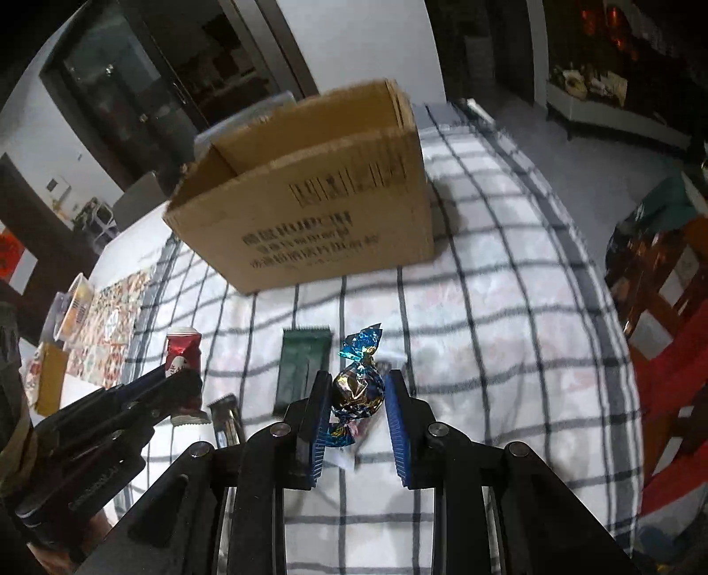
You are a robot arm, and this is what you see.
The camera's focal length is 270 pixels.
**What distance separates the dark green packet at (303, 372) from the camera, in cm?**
24.1 cm

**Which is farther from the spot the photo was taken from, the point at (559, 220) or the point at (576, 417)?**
the point at (559, 220)

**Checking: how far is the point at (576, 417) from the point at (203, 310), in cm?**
44.6 cm

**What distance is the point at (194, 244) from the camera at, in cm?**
23.0 cm

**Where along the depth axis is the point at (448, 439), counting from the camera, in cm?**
7.2 cm

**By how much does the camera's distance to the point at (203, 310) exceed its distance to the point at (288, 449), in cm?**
26.7 cm

